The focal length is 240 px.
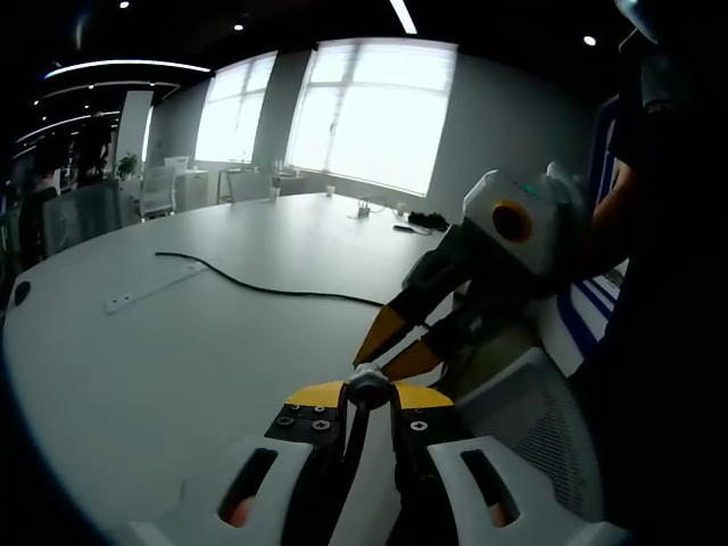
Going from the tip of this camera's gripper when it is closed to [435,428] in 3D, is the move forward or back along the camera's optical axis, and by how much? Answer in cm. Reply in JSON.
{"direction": "back", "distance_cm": 4.7}

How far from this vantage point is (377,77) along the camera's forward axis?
2116 millimetres

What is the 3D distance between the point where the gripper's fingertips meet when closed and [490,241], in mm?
120

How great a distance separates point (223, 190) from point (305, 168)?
131.3cm

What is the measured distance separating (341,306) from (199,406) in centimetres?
35.0

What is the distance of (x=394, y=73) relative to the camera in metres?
2.029

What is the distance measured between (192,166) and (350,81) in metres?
3.458

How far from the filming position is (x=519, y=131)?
68.13 inches

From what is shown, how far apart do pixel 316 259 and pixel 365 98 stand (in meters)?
2.551

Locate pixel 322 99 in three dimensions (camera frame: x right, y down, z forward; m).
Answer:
(-0.576, -2.239, 2.435)

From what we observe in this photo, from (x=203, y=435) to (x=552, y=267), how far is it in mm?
373

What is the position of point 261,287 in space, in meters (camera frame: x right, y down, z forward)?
(-0.240, 0.027, 0.505)

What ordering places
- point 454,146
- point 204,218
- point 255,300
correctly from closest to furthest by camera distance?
point 255,300, point 204,218, point 454,146

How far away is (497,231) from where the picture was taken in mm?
138

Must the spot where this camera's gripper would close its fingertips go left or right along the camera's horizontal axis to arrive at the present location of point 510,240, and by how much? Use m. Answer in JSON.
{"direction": "right", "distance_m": 0.087}

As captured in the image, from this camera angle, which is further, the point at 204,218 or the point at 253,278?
the point at 204,218

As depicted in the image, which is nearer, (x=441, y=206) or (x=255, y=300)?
(x=255, y=300)

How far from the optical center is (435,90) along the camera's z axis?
1.959m

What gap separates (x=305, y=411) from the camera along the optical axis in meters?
0.080

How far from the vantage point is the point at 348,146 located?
8.317 ft

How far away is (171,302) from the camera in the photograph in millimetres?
367

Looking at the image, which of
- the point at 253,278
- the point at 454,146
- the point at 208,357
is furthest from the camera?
the point at 454,146

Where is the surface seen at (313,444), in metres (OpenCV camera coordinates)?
(-0.017, 0.054, 0.061)

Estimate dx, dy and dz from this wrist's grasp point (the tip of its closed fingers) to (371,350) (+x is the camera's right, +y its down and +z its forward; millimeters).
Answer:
(-1, -8, 40)

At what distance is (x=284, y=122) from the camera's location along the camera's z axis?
2.646 meters

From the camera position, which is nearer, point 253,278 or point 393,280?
point 253,278
